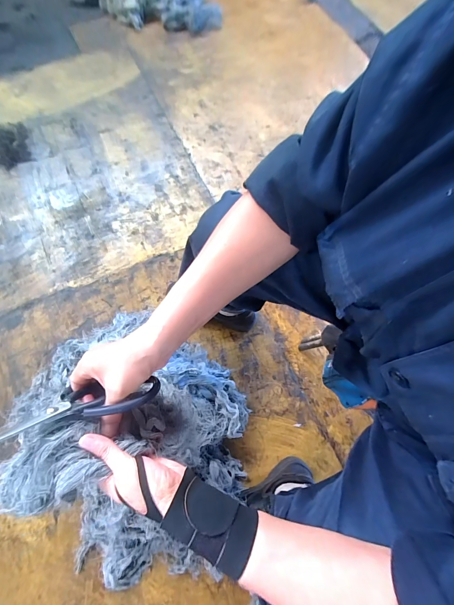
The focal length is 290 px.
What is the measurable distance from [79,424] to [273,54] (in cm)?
145.7

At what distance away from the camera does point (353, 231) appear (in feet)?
0.91

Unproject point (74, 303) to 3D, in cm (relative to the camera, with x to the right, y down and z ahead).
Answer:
(-45.8, 1.2, 80.7)

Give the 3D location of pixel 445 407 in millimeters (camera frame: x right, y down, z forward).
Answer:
(184, 94, 258)

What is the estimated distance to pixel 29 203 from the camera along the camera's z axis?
3.061 ft

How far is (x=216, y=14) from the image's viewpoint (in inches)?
52.11

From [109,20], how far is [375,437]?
5.681 ft

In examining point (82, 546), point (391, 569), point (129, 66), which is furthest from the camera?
point (129, 66)

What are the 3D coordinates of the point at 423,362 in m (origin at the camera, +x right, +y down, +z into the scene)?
(0.169, 0.057, 0.267)

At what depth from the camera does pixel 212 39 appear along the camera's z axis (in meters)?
1.29

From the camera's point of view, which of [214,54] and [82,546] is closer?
[82,546]

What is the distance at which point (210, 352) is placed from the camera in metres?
0.79

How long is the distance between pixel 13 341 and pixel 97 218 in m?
0.46

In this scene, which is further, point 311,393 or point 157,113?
point 157,113

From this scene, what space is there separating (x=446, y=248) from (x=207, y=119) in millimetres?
1115

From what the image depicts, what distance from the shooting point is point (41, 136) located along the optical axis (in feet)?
3.40

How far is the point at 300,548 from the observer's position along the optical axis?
24.1 centimetres

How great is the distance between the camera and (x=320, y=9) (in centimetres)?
127.6

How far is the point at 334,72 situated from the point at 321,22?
217 millimetres

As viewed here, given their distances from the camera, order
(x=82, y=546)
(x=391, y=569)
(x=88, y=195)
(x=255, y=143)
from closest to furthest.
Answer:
(x=391, y=569)
(x=82, y=546)
(x=88, y=195)
(x=255, y=143)

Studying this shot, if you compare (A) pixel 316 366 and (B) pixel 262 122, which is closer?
(A) pixel 316 366

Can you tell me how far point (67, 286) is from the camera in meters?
0.83

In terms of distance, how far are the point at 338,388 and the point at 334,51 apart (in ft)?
4.13
